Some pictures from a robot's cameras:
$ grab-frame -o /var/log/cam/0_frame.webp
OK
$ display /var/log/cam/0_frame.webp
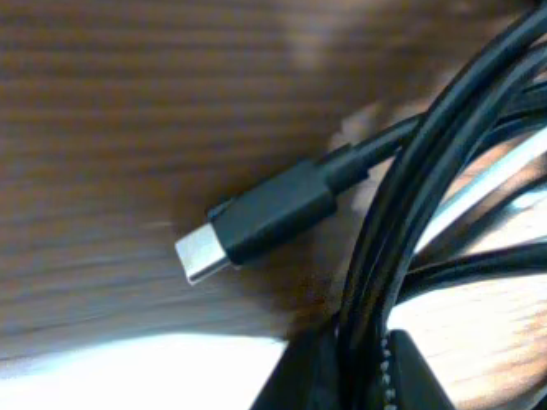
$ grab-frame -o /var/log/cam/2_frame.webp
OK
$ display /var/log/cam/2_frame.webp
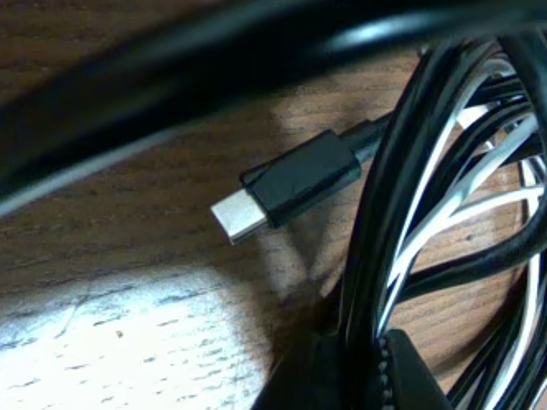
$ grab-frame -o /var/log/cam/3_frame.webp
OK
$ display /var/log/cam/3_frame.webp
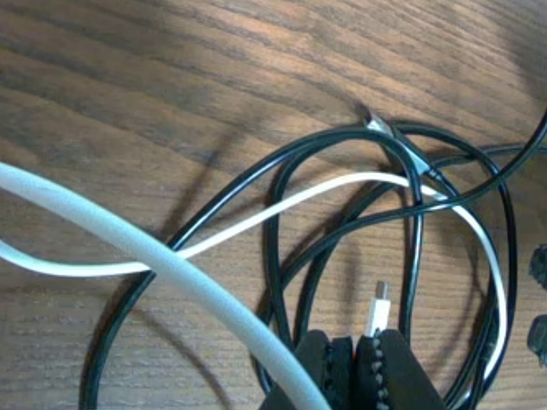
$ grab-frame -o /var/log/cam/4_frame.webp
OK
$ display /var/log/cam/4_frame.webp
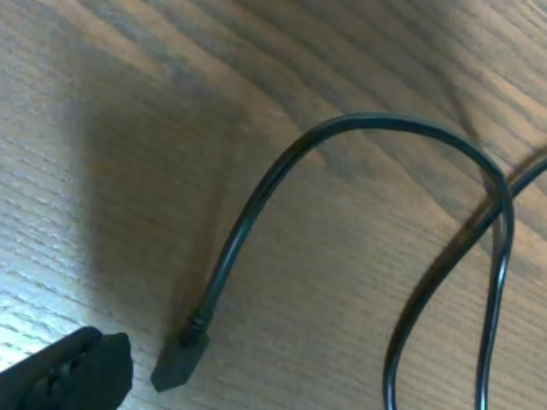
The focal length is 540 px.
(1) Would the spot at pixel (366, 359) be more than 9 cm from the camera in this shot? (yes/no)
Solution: Yes.
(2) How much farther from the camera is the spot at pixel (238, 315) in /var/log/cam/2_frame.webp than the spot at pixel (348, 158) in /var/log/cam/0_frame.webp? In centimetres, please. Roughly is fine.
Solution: 3 cm.
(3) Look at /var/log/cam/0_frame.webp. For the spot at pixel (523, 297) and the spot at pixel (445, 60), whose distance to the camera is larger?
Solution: The spot at pixel (523, 297).
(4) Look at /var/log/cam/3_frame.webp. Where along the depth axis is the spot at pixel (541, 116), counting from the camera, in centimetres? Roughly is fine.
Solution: Roughly 29 cm.
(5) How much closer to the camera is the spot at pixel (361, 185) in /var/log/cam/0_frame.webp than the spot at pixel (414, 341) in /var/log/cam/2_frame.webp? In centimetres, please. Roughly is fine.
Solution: 5 cm.
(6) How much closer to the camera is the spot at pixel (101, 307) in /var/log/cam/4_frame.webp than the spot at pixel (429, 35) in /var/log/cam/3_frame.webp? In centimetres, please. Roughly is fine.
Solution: 8 cm.
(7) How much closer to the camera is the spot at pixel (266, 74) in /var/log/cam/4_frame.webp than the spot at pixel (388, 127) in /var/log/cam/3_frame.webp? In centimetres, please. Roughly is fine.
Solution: 5 cm.
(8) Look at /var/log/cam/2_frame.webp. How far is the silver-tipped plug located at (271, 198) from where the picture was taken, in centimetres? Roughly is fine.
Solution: Roughly 11 cm.
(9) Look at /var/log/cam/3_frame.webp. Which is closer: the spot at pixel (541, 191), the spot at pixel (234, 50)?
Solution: The spot at pixel (234, 50).
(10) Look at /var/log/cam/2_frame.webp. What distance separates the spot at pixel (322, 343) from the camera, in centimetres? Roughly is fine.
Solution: Roughly 9 cm.
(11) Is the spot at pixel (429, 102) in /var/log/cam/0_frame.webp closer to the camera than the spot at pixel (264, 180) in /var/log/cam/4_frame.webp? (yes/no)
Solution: Yes.
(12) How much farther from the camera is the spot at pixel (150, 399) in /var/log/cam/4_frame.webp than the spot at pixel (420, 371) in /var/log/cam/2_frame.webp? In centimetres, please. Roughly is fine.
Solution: 10 cm.
